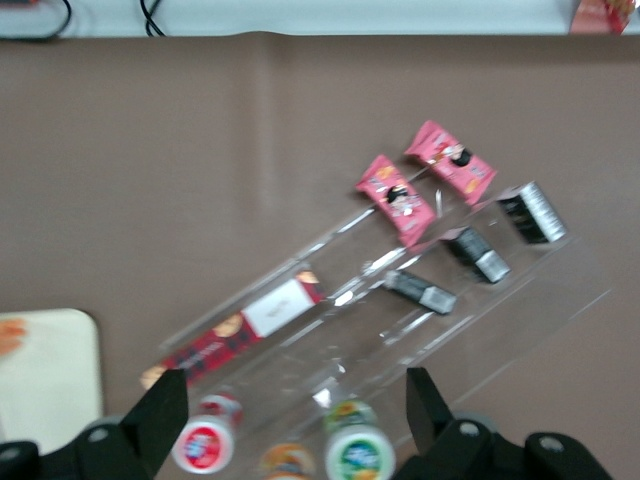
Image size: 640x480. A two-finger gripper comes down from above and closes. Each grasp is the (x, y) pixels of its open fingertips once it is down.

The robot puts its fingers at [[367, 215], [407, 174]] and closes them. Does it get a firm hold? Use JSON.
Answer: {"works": true}

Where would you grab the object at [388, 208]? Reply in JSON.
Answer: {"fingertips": [[369, 219], [413, 181]]}

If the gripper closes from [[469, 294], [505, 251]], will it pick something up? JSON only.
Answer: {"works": true}

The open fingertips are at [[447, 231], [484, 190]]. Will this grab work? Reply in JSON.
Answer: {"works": false, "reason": "finger_hits_object"}

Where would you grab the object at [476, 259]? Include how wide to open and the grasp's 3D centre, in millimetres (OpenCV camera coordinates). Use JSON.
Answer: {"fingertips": [[446, 228], [488, 286]], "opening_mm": 90, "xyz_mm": [178, 21, 478]}

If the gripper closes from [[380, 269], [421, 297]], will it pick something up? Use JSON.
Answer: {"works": false, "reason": "finger_hits_object"}

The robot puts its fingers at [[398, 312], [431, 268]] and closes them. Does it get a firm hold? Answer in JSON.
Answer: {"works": true}

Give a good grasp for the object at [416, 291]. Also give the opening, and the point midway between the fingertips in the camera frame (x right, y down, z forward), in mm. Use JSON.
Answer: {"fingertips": [[405, 308], [423, 271]], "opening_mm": 51, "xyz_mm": [110, 61, 473]}

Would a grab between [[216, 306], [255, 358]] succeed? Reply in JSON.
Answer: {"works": true}

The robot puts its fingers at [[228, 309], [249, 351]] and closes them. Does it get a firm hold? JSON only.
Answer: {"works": true}

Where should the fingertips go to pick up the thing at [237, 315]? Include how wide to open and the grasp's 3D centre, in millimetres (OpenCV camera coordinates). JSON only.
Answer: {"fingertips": [[237, 301], [264, 343]], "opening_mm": 65, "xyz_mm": [-93, 104, 491]}

